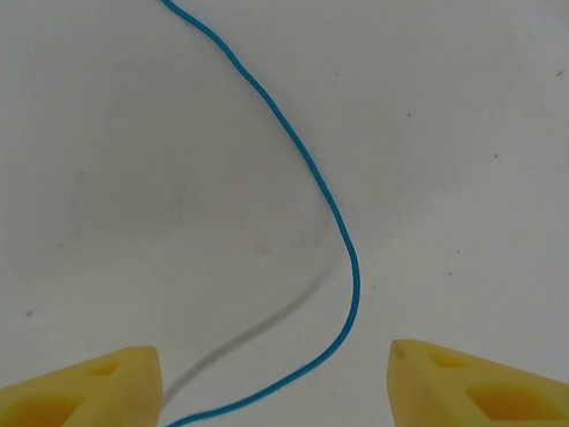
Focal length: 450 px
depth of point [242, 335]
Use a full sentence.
The z-distance from the camera to point [242, 335] is 5.1 in.
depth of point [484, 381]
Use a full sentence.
The z-distance from the camera to point [484, 381] is 2.9 in.
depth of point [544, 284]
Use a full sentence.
The z-distance from the camera to point [544, 284] is 5.5 in.
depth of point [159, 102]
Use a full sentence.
The z-distance from the camera to point [159, 102] is 5.0 in.
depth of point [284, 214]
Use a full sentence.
The z-distance from the camera to point [284, 214] is 5.1 in.
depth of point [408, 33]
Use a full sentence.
The z-distance from the camera to point [408, 33] is 5.3 in.
